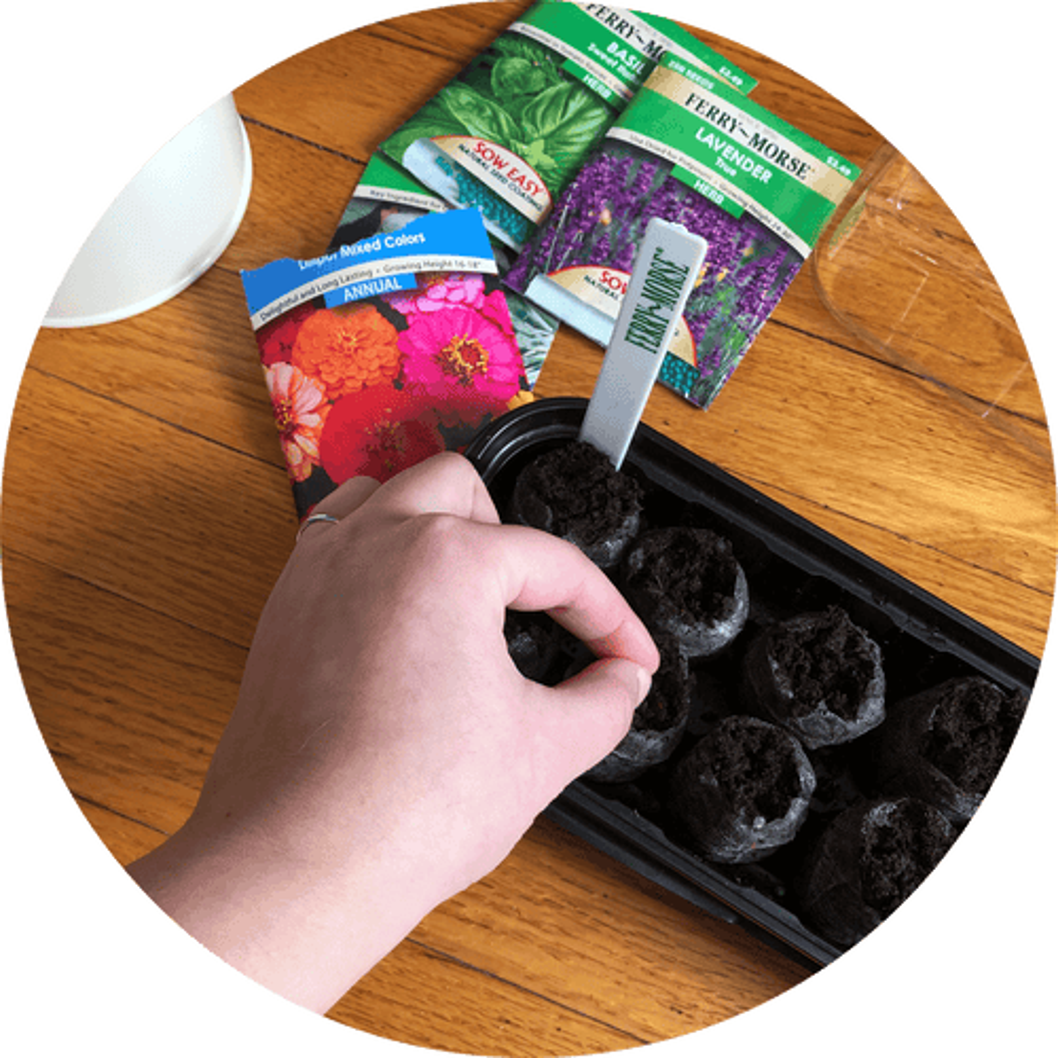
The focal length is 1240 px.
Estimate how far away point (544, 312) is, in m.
0.451
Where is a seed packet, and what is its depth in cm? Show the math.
Position in the image: (703, 195)
Endpoints: (568, 322), (792, 128)
Span in pixels = √((792 - 568)² + (322 - 128)²) = 296 px
Real span ≈ 10.9 cm
Depth = focal length · real span / span in pixels = 1240 · 10.9 / 296 = 45.7 cm
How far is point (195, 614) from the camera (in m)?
0.415
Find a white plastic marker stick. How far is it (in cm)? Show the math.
Position in the image: (642, 335)
Endpoints: (602, 451), (680, 225)
Span in pixels = √((680 - 602)² + (451 - 225)²) = 239 px
Real span ≈ 6.6 cm
Depth = focal length · real span / span in pixels = 1240 · 6.6 / 239 = 34.2 cm
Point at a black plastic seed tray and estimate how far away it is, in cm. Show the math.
Position in the image: (773, 593)
Endpoints: (671, 441), (836, 953)
Span in pixels = √((836 - 671)² + (953 - 441)²) = 538 px
Real span ≈ 17.3 cm
Depth = focal length · real span / span in pixels = 1240 · 17.3 / 538 = 39.9 cm
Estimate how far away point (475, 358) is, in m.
0.442
